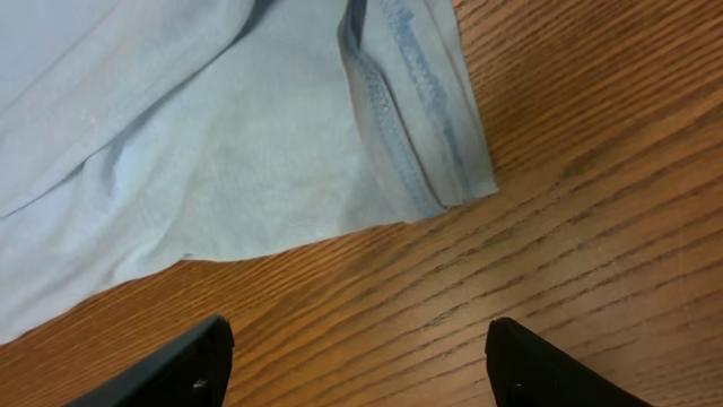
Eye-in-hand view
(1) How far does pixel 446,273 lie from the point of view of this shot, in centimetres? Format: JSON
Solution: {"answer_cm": 16.8}
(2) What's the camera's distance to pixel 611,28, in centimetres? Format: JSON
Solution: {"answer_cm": 12.6}
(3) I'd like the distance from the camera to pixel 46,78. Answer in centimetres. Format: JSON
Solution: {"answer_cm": 18.7}
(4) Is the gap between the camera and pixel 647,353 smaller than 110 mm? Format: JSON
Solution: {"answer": false}
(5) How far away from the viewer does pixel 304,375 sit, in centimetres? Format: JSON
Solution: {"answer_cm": 20.8}
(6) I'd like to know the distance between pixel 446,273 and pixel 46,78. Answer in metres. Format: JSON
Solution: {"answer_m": 0.224}
